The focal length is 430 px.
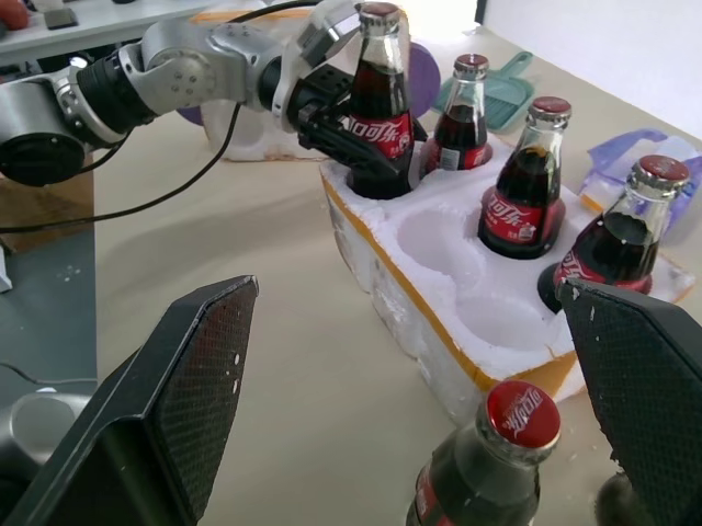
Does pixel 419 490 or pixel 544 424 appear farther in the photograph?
pixel 419 490

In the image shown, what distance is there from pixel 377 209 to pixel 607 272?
16.8cm

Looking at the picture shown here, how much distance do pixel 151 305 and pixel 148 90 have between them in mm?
195

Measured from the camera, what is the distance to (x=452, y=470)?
0.616 feet

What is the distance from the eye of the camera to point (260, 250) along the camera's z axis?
46.1cm

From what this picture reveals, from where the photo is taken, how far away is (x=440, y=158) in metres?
0.384

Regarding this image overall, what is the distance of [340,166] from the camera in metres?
0.395

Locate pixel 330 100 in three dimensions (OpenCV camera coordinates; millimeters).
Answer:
(-13, -128, 339)

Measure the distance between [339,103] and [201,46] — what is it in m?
0.118

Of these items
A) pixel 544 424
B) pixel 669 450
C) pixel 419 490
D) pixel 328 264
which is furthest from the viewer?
pixel 328 264

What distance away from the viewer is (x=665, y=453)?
0.066m

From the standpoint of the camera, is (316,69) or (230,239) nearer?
(316,69)

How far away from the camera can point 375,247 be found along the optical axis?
1.096 ft

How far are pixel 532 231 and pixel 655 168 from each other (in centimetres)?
9.7

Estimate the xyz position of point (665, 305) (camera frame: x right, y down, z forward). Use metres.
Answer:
(0.055, 0.007, 0.074)

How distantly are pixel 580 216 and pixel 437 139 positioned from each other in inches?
5.32

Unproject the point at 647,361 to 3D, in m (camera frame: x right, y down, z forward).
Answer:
(0.049, 0.016, 0.070)

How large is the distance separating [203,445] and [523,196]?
0.298 meters

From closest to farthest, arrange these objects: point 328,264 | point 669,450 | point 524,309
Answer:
1. point 669,450
2. point 524,309
3. point 328,264

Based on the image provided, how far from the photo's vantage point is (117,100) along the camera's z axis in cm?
34.8

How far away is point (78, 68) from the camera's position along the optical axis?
1.155 feet

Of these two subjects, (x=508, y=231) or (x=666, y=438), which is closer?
(x=666, y=438)

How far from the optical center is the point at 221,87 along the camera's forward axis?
361mm
